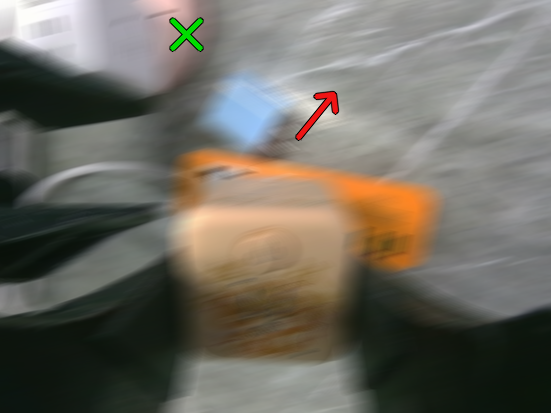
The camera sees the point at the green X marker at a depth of 22.8 cm.
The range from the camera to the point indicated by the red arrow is 22.8 cm.
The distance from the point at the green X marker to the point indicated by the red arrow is 10.8 cm.
